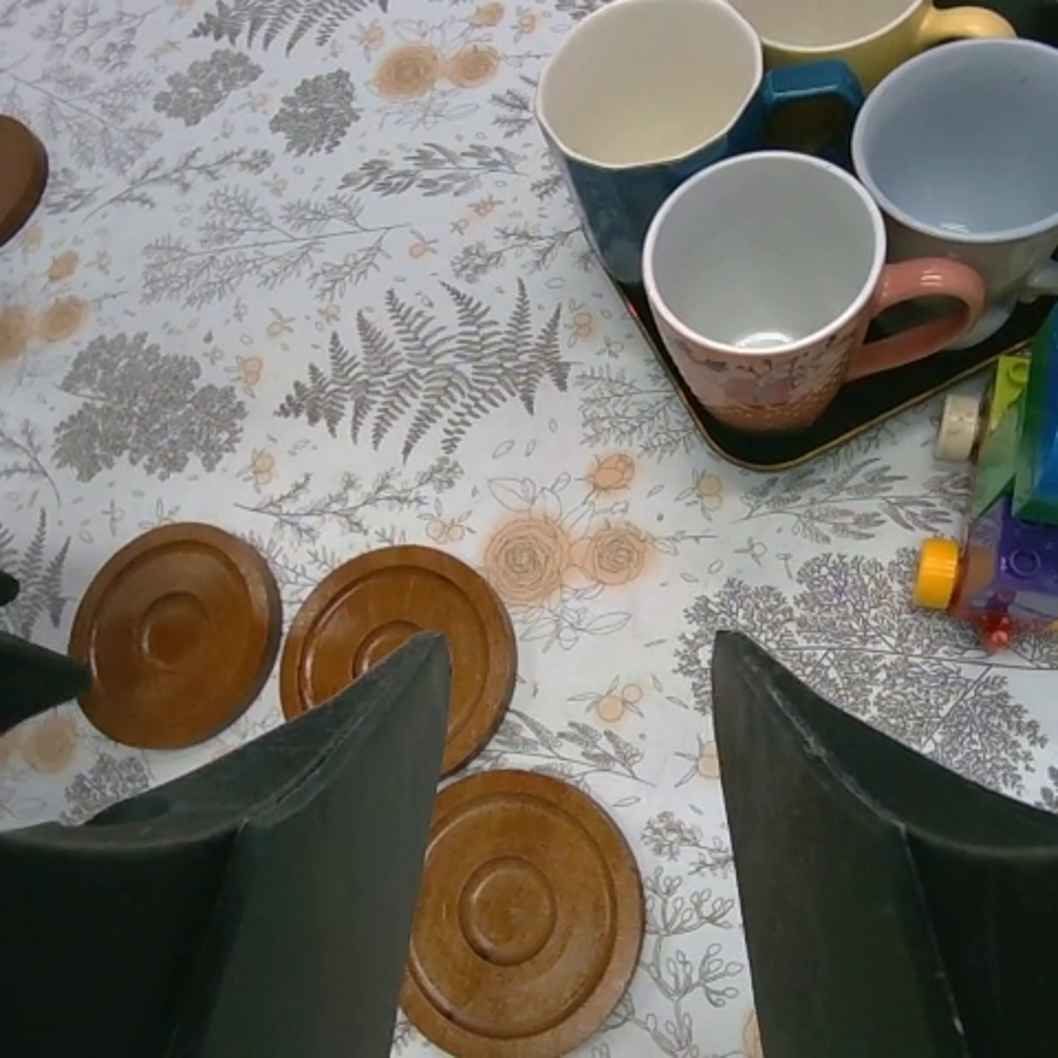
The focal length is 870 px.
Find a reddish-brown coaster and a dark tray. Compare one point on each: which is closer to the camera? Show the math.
Reddish-brown coaster: at (177, 627), depth: about 41.5 cm
Dark tray: at (867, 402), depth: about 35.3 cm
Comparison: 35.3 < 41.5
Answer: dark tray
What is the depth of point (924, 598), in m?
0.34
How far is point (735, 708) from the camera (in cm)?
12.7
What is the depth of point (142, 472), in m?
0.46
